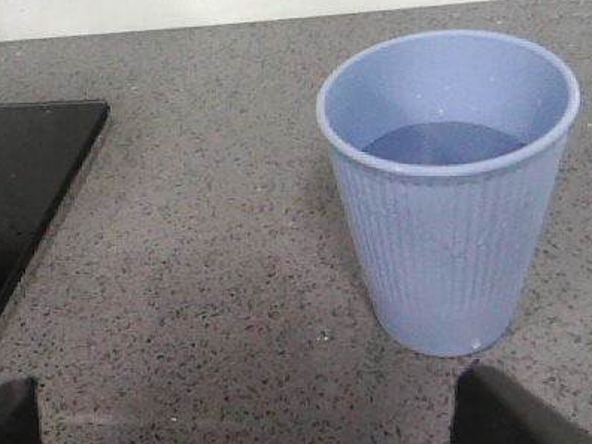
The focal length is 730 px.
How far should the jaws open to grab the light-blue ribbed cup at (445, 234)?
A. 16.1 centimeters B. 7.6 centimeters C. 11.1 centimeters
B.
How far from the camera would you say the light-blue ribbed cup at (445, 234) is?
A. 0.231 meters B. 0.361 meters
A.
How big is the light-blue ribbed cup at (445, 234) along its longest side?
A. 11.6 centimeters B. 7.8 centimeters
A.
